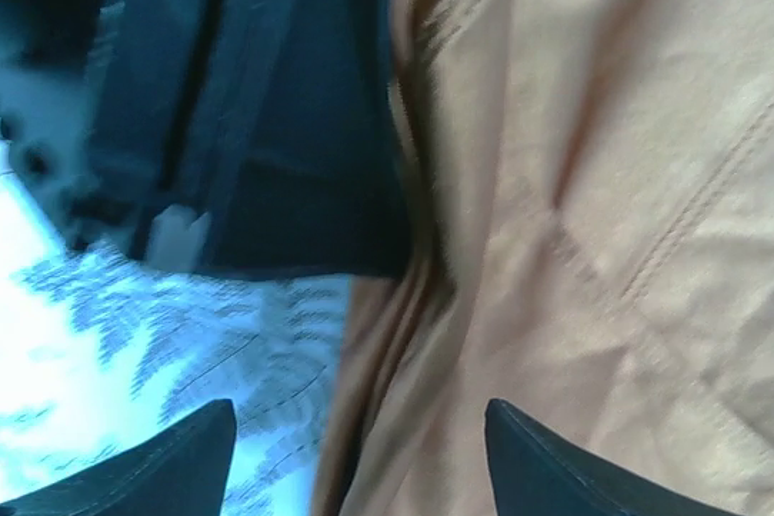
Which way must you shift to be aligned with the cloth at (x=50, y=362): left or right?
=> left
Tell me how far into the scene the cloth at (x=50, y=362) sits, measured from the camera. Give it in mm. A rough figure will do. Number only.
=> 180
